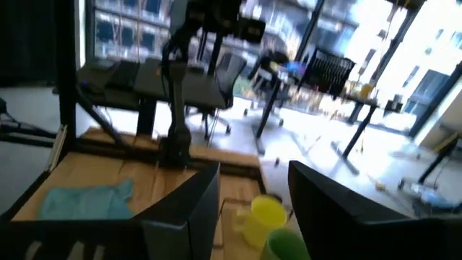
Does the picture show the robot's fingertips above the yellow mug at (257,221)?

yes

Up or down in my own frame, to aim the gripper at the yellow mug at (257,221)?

down

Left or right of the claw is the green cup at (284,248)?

right

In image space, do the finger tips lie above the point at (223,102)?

no

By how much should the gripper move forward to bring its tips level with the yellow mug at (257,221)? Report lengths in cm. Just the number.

31.8

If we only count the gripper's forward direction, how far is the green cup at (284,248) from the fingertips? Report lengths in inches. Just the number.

10.4

